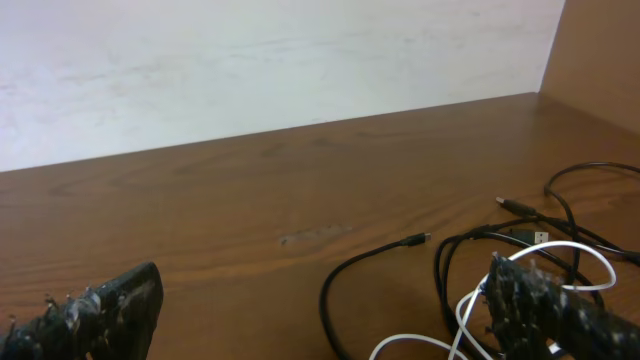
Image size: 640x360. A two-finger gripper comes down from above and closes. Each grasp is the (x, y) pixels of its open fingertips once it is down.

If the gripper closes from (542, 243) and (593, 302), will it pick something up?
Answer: Yes

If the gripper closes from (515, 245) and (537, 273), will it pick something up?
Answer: Yes

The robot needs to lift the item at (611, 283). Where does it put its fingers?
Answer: [[563, 269], [612, 252]]

